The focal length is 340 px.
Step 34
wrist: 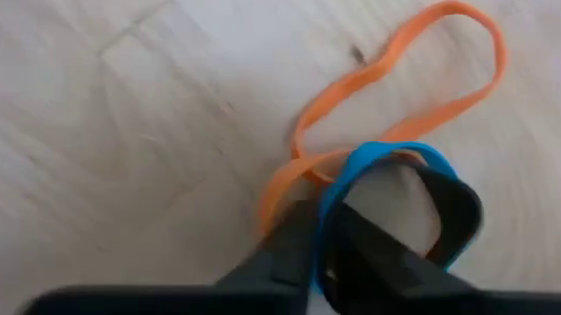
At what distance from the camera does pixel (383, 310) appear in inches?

2.5

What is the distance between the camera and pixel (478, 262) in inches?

4.8

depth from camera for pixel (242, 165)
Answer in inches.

4.0

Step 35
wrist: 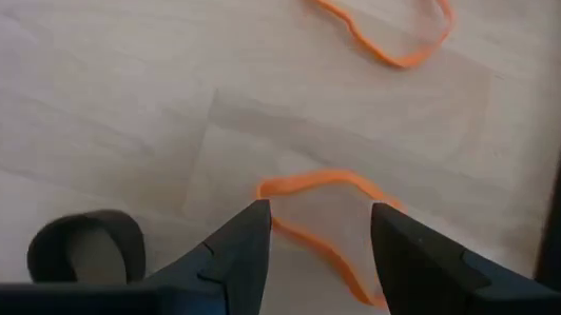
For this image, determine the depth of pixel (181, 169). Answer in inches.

4.7

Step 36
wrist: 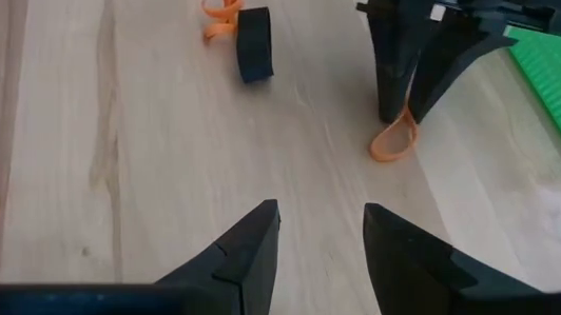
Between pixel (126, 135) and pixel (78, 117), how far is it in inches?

1.0

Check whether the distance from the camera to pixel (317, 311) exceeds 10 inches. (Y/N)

N

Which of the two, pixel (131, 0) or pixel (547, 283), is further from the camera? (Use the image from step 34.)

pixel (547, 283)

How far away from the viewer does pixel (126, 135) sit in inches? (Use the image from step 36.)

7.5

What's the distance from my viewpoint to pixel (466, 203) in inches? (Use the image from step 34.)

4.3

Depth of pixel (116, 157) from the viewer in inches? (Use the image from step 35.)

4.5

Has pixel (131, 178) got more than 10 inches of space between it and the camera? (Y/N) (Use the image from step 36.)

N

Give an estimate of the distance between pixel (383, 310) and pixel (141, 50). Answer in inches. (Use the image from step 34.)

3.3

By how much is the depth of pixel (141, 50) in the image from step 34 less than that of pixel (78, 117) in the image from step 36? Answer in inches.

3.8

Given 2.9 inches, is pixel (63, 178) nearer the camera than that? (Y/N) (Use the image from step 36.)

N

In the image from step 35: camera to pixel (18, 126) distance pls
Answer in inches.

4.3

